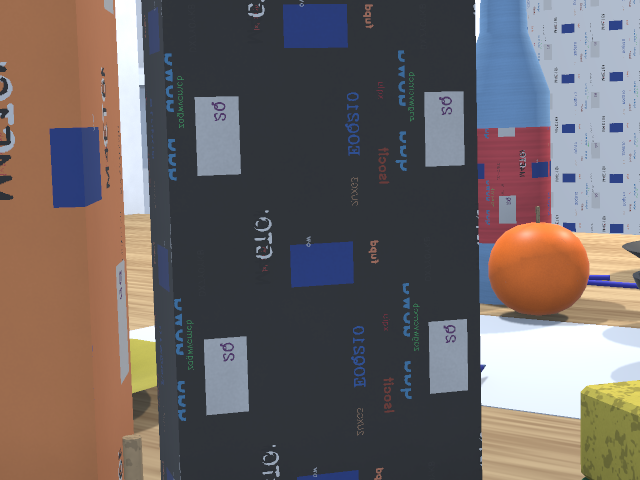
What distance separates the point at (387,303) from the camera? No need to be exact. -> about 34 centimeters
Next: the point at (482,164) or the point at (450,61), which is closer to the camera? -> the point at (450,61)
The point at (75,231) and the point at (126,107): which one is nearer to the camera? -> the point at (75,231)
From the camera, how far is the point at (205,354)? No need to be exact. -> about 33 centimeters
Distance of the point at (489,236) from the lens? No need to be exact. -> about 80 centimeters
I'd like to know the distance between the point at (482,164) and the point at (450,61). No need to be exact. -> about 46 centimeters
